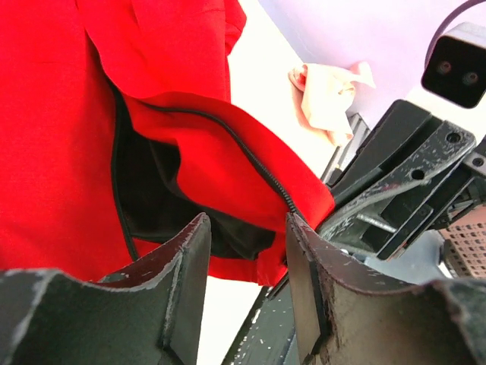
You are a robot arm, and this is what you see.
Report fingertip-to-red fabric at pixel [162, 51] range. Reply in plain English.
roughly 18.4 centimetres
how far ahead of the gripper tips is the zipper teeth at pixel [262, 170] along its axis
Reply in plain English.
About 2.6 centimetres, forward only.
Which side of the fingers is the zipper teeth at pixel [262, 170] on, and how far over? Reply in plain English.
Approximately 0.7 centimetres right.
